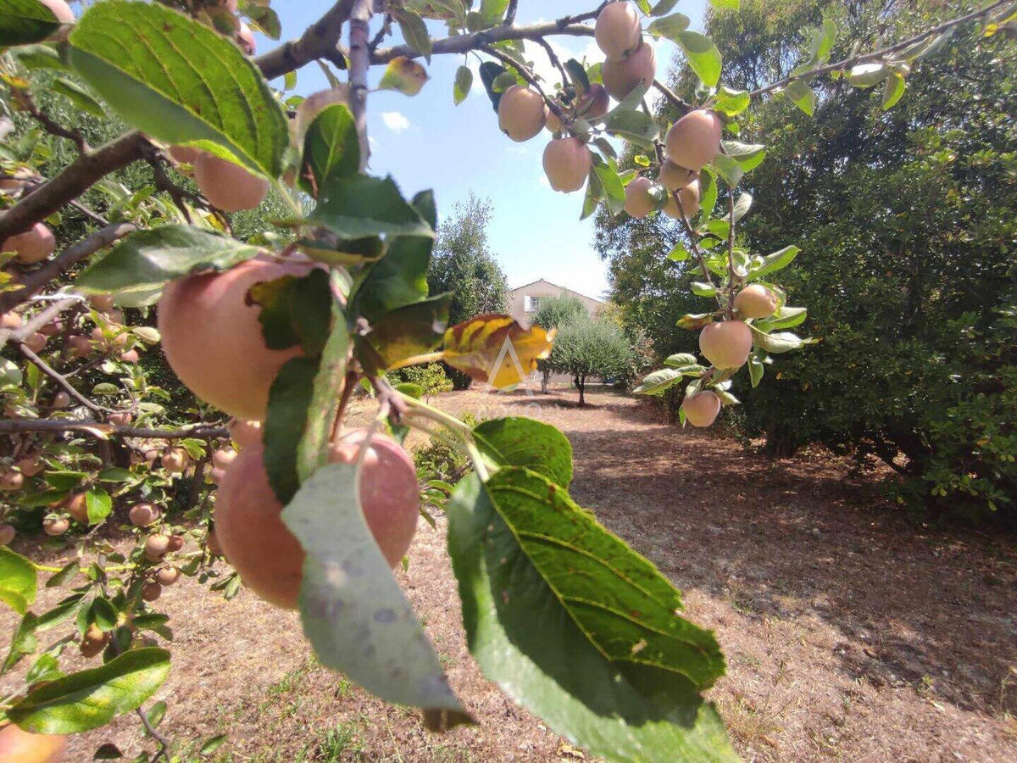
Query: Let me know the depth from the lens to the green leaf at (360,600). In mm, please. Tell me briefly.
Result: The depth at the green leaf at (360,600) is 166 millimeters.
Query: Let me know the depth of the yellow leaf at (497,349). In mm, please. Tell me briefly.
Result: The depth at the yellow leaf at (497,349) is 281 millimeters.
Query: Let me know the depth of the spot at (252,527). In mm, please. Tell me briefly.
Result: The depth at the spot at (252,527) is 250 millimeters.
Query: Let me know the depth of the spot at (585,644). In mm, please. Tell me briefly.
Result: The depth at the spot at (585,644) is 228 millimeters.
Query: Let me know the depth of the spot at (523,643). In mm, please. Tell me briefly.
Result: The depth at the spot at (523,643) is 221 millimeters.
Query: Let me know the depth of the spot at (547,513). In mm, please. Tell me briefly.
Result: The depth at the spot at (547,513) is 234 millimeters.
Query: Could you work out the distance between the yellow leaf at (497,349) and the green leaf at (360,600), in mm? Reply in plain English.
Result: Straight-line distance, the yellow leaf at (497,349) to the green leaf at (360,600): 142 millimeters.
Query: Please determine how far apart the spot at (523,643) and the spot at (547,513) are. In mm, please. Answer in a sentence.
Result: The Euclidean distance from the spot at (523,643) to the spot at (547,513) measures 47 millimeters.
